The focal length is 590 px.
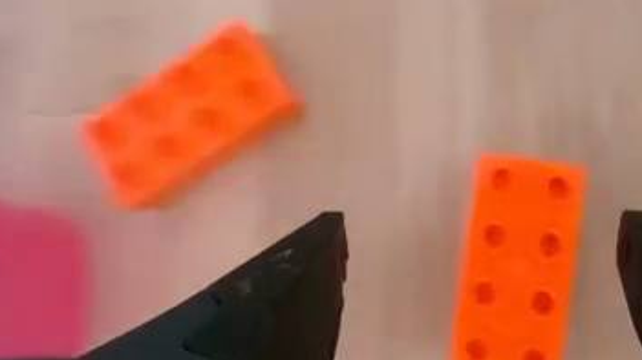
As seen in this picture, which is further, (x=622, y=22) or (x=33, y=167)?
(x=33, y=167)

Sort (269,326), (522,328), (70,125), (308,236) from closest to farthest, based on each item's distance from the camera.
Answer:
(269,326) → (308,236) → (522,328) → (70,125)

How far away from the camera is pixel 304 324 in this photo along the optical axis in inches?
3.33

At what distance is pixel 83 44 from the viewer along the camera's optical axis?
22.9cm

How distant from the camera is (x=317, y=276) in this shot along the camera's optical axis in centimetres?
8.9

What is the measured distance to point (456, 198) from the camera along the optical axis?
0.19 meters

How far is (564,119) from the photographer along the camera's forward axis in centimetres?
18.0

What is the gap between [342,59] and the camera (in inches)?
7.94

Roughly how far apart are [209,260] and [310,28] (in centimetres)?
8.6

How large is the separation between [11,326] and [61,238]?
0.115 feet

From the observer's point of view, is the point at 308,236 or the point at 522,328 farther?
the point at 522,328

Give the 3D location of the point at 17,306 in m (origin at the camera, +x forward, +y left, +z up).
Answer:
(0.228, 0.103, -0.043)

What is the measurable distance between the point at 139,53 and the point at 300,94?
0.06 metres

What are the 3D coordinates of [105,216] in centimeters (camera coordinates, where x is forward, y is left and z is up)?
(22.2, 7.3, -1.2)

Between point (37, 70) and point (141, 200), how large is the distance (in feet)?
0.24

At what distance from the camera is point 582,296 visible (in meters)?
0.18

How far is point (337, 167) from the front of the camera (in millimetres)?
200

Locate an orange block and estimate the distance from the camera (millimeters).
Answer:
(518, 269), 162 millimeters
